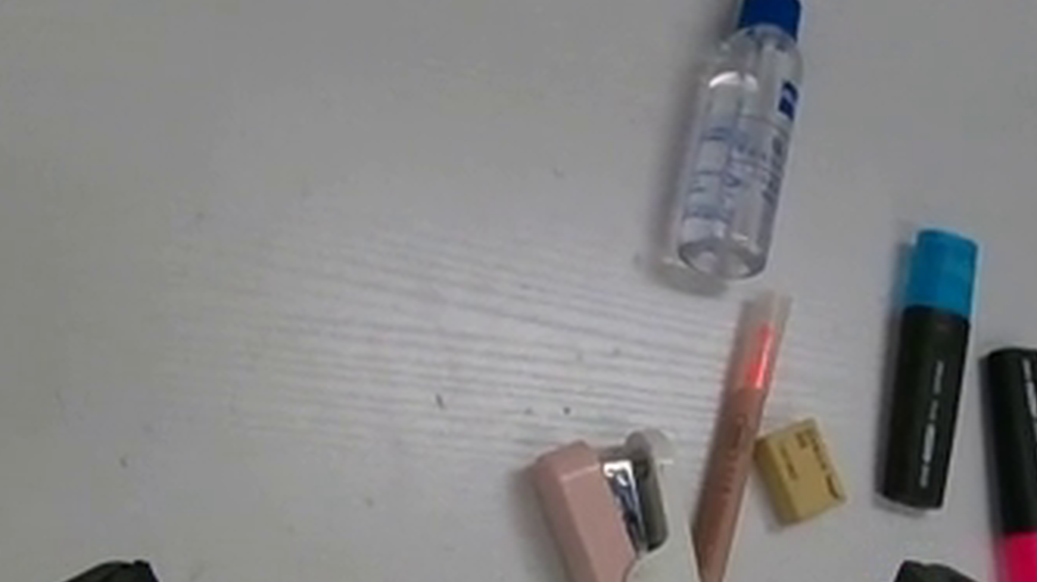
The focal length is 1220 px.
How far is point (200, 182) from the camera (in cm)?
37.4
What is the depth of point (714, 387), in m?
0.427
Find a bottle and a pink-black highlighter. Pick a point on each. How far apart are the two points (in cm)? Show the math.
Bottle: at (733, 175), depth ≈ 41.3 cm
Pink-black highlighter: at (1032, 499), depth ≈ 45.3 cm
Gap in the image plane ≈ 16.1 cm
Depth gap = 45.3 − 41.3 = 4.0 cm
Straight-line distance = √(gap in the image plane² + depth gap²) = √(16.1² + 4.0²) = 16.6 cm
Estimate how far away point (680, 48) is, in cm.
44.6
